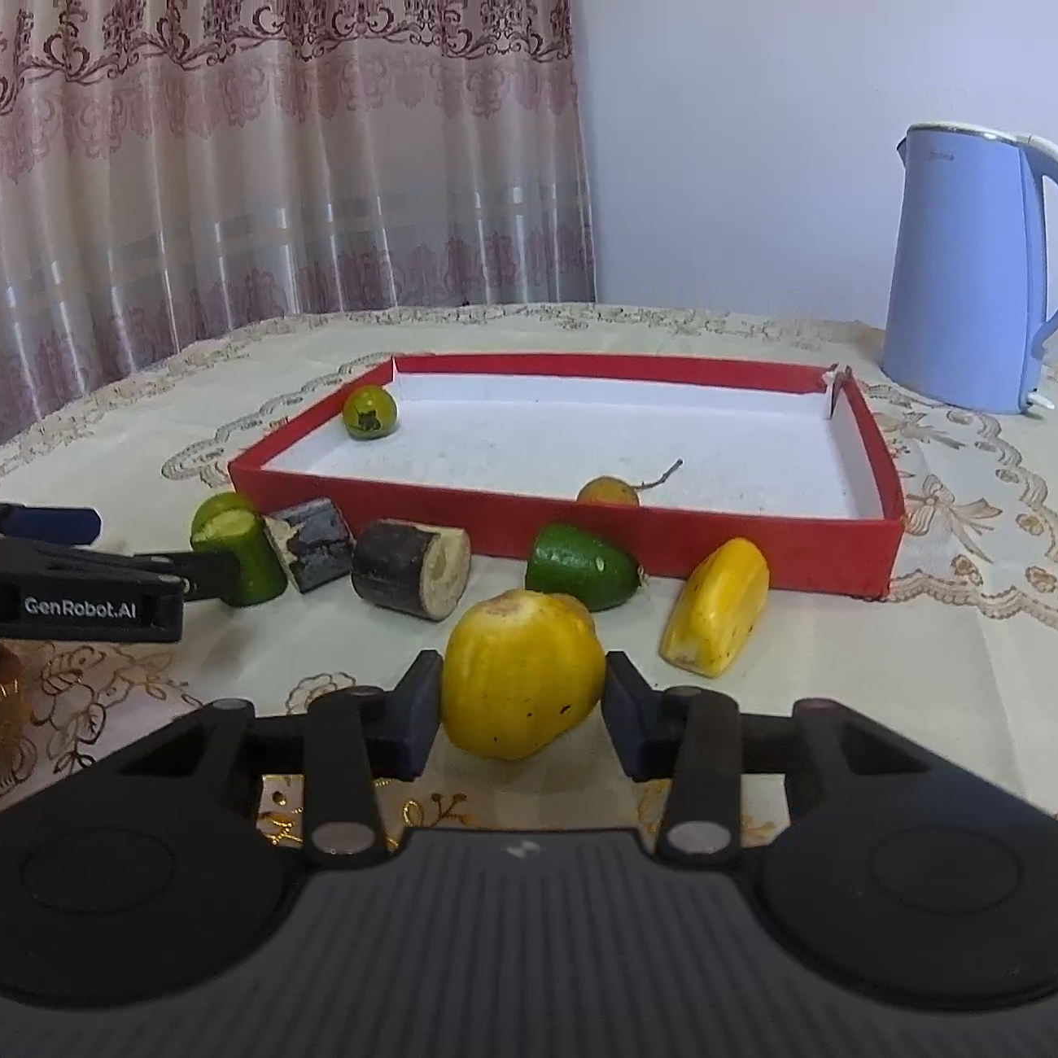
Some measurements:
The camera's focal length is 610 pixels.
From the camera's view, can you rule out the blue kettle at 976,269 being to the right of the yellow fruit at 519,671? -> no
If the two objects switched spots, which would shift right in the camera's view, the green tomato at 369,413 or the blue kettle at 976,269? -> the green tomato
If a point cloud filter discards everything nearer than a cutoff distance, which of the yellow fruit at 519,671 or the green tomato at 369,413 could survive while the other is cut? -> the green tomato
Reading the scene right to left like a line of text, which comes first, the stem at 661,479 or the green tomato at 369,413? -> the stem
